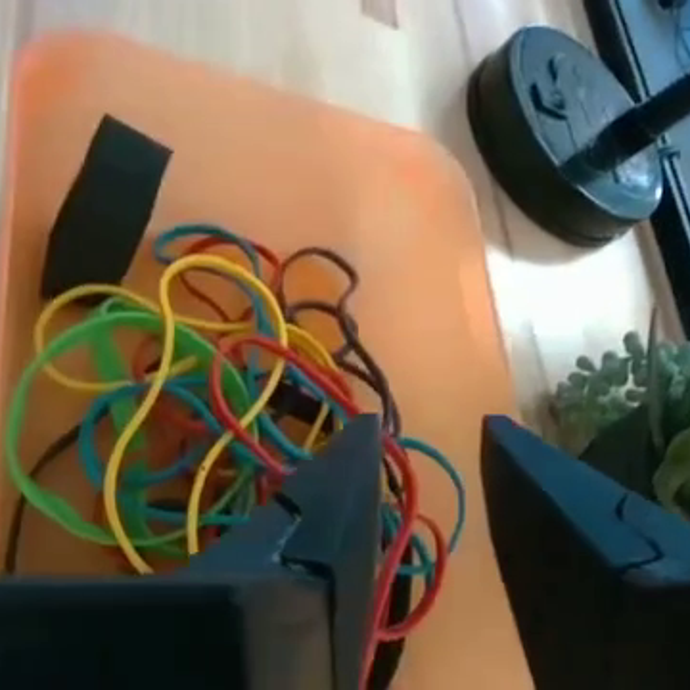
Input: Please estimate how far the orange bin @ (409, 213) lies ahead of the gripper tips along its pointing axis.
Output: 4.6 in
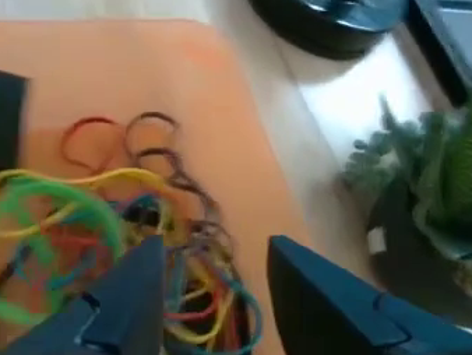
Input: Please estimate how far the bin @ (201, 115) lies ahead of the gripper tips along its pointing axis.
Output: 5.5 in
